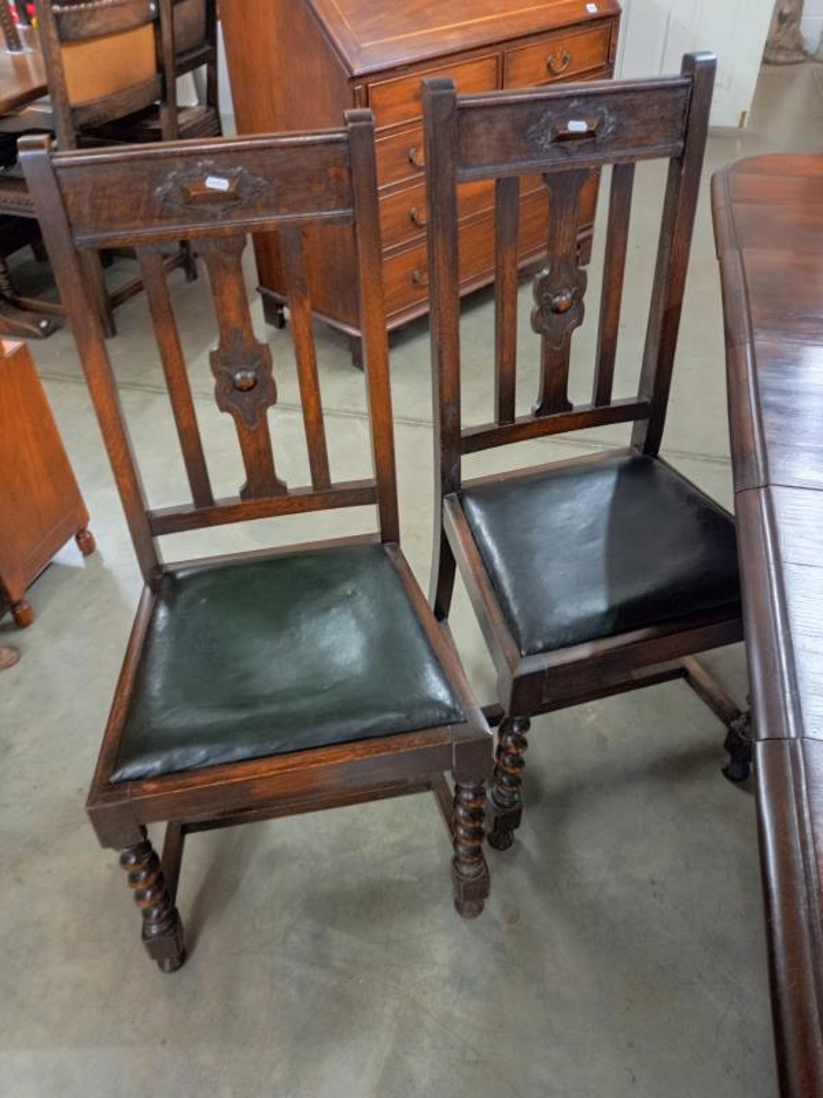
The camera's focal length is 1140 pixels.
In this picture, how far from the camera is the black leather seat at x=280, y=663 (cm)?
142.3 cm
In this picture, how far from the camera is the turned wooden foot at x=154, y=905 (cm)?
147.9 cm
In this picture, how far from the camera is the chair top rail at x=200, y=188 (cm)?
135.6 cm
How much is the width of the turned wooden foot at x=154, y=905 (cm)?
4.3 cm
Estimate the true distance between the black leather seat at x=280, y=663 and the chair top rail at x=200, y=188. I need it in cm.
58.2 cm
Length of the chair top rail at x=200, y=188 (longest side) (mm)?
387 mm
